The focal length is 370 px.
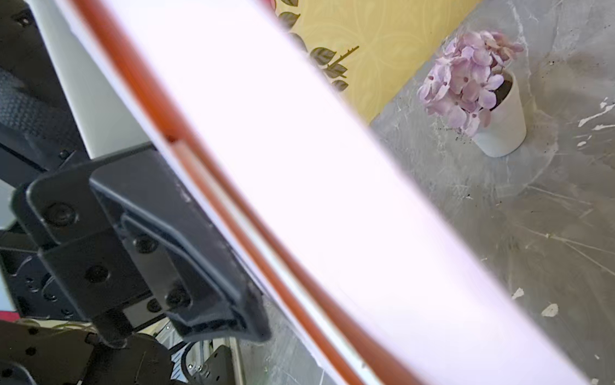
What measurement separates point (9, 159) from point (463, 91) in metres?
0.30

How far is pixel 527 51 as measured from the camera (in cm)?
43.2

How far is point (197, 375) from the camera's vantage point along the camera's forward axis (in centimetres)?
49.9

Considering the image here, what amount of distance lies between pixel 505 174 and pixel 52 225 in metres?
0.34

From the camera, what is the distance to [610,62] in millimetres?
323

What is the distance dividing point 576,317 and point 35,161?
1.069ft

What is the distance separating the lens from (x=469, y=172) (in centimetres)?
37.9

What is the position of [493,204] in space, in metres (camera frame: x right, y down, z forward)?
(0.180, 0.009, 0.328)

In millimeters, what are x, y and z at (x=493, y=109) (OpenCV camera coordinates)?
(169, -72, 314)

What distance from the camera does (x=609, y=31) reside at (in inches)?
13.74

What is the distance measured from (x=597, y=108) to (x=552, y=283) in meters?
0.18

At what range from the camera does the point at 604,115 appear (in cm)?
29.3

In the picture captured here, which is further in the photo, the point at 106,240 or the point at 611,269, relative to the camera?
the point at 611,269

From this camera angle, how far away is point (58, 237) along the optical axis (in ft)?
0.50

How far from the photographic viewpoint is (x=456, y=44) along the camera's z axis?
32.9 cm

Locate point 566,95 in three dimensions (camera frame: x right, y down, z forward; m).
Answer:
(0.267, -0.097, 0.341)

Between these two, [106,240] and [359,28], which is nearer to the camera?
[106,240]

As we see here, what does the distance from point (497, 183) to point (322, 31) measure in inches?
15.76

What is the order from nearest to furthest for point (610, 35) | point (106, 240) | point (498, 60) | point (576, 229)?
point (106, 240) → point (576, 229) → point (498, 60) → point (610, 35)

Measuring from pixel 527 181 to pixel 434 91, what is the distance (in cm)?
11.8

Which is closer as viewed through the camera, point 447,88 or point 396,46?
point 447,88

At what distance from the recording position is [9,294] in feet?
1.04

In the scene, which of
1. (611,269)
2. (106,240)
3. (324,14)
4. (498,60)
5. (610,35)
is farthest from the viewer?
(324,14)
